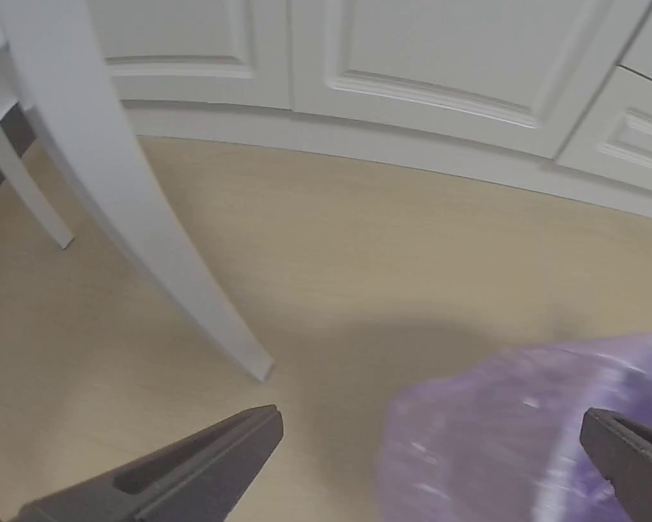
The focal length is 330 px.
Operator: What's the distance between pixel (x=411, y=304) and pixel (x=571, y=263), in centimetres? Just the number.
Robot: 27.2
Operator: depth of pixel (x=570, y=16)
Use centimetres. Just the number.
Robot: 24.2
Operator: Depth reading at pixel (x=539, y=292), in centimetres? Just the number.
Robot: 39.4
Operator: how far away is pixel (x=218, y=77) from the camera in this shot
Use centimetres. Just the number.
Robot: 43.4
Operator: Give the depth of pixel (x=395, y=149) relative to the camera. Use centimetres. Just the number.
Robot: 49.5
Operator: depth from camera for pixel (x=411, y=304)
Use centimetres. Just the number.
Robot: 39.8
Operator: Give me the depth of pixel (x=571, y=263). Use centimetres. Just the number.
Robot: 41.4
